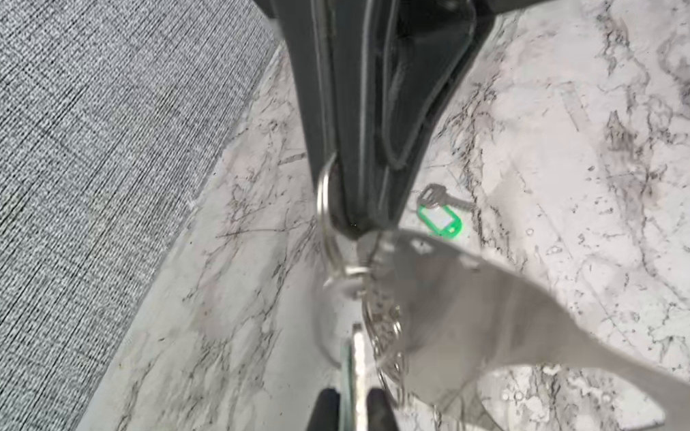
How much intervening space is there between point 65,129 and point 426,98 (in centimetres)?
54.5

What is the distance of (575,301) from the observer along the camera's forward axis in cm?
30.1

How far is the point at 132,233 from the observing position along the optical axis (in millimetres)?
584

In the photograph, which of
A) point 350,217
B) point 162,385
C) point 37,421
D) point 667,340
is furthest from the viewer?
point 37,421

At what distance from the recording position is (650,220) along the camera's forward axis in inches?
11.87

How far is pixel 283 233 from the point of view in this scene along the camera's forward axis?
484 mm

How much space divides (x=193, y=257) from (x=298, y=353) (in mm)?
212

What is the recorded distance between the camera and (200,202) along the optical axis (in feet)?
1.967

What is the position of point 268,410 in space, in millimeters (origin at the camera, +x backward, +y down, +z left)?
(-379, 140, 59)

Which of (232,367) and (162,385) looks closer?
(232,367)

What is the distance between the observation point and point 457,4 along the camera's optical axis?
115 millimetres

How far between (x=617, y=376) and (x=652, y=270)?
6.6 centimetres

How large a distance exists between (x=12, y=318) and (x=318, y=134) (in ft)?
1.729

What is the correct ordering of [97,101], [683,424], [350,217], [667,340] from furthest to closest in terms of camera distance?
[97,101]
[667,340]
[683,424]
[350,217]

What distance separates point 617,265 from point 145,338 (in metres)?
0.448

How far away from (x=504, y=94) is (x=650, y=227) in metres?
0.177

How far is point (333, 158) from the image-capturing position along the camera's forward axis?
8.8 centimetres

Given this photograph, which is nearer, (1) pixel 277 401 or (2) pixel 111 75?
(1) pixel 277 401

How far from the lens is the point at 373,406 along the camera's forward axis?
3.48 inches

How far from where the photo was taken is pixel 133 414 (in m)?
0.454

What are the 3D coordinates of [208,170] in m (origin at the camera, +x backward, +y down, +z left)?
(-0.657, -0.063, 0.196)

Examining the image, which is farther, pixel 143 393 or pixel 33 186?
pixel 33 186

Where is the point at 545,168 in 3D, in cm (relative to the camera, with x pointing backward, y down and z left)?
(-36.2, -3.7, -16.1)
